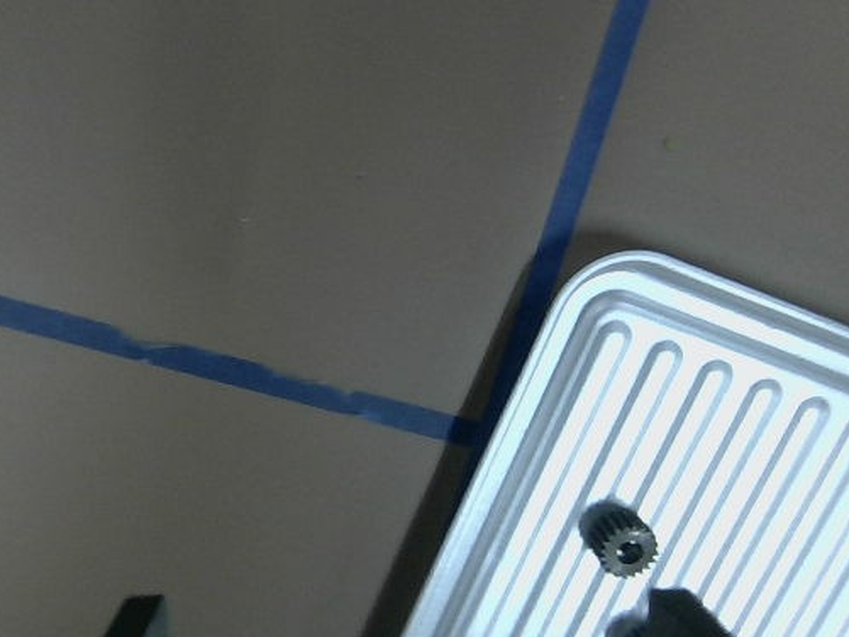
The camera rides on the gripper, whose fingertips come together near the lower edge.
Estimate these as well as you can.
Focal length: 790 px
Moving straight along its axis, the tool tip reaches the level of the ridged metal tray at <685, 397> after 120 mm.
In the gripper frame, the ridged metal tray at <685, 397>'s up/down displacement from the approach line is 21 mm up.
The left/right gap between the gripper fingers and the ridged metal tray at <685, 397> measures 107 mm right.
